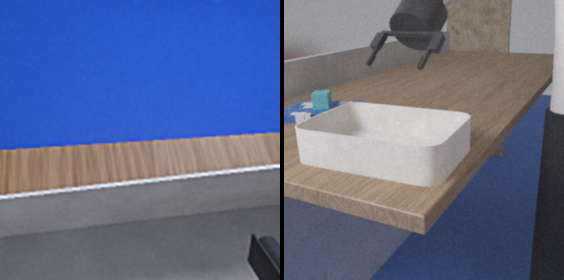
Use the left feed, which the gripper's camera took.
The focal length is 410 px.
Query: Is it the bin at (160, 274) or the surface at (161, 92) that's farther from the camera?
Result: surface at (161, 92)
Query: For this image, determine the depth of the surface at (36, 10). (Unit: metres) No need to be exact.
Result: 1.74
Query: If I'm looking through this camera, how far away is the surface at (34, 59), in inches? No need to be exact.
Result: 63
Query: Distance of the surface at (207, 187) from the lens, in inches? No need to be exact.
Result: 11
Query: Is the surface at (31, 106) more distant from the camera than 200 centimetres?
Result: No
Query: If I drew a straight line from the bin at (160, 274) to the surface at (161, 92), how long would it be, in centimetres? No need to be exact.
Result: 132
